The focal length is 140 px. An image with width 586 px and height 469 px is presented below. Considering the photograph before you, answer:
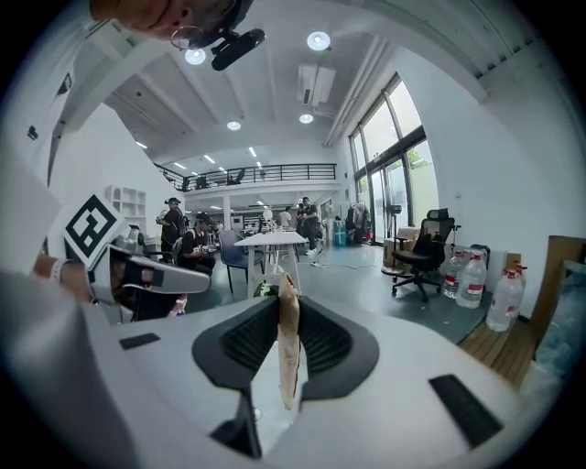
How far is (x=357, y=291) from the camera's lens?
1.52 meters

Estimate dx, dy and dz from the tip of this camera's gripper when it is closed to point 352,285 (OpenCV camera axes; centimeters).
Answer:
(81.9, 67.9, 158.8)

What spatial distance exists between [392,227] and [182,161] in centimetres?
954.0

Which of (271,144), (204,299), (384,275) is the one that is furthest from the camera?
(271,144)

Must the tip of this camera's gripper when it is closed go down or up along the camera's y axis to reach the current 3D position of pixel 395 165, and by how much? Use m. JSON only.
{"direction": "up", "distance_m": 1.652}

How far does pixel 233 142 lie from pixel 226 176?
5.172ft

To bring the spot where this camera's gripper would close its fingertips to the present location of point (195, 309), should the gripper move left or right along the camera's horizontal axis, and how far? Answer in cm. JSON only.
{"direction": "left", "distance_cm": 108.1}

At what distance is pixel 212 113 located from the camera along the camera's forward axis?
3.93 metres

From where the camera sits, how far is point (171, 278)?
0.12m

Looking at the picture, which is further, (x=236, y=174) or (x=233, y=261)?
(x=236, y=174)

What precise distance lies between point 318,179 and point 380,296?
513.4cm

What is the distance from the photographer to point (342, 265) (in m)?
2.51

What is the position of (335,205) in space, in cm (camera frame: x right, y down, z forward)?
(185.0, -107.1, 571.4)

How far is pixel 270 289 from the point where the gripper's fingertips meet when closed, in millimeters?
1307

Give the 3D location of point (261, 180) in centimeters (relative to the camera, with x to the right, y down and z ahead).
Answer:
(-137.8, -222.5, 590.7)

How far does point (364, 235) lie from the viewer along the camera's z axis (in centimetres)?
383.1

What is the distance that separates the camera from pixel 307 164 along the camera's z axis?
5678mm

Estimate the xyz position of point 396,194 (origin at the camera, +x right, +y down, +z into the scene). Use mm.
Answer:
(2539, -875, 2837)

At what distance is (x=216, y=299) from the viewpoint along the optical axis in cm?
147.8

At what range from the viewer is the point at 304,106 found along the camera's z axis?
4.06m

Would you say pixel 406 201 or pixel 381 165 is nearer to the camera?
pixel 406 201

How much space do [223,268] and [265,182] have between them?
3.95 metres

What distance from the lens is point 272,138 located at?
526.4 cm

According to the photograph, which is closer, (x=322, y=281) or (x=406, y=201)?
(x=322, y=281)

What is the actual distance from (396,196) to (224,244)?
374.1 centimetres

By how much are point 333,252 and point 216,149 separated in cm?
650.8

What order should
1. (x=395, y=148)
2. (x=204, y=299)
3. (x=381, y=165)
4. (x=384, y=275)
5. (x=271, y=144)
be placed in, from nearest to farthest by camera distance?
(x=204, y=299)
(x=384, y=275)
(x=395, y=148)
(x=381, y=165)
(x=271, y=144)
